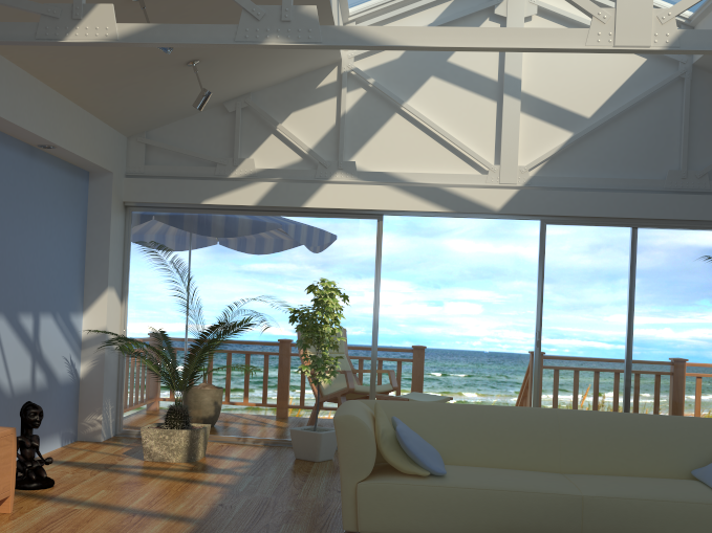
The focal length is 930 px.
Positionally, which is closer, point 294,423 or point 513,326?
point 294,423

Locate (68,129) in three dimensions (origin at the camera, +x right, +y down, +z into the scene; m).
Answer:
(-2.01, -0.96, 6.44)

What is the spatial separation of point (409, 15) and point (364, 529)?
15.6ft

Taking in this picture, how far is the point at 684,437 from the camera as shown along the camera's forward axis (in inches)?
204

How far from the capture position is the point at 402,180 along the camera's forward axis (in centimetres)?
774

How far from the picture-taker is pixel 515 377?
46.4 feet

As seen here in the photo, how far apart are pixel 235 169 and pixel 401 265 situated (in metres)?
6.77

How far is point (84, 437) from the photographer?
24.3 ft

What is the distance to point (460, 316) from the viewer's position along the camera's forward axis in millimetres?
14267

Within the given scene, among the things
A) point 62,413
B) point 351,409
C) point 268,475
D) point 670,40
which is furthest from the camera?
point 62,413

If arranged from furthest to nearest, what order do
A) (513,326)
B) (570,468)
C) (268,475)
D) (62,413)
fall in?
(513,326), (62,413), (268,475), (570,468)

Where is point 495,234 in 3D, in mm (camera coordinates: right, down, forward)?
(2098, -486, 14284)

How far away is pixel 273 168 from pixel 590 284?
2.78 meters

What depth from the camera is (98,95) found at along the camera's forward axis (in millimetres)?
6562

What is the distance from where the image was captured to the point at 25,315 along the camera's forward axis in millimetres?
6259

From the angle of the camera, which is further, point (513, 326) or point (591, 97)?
point (513, 326)

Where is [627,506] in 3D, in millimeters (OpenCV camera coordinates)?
(1291, 1146, 4492)

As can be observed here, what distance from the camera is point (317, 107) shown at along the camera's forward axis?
25.8 feet

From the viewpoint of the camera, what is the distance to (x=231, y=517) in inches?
197

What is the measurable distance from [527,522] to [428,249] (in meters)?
9.95

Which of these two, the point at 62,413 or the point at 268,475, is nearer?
the point at 268,475

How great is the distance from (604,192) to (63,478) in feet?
15.4

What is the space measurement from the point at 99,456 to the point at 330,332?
195 centimetres
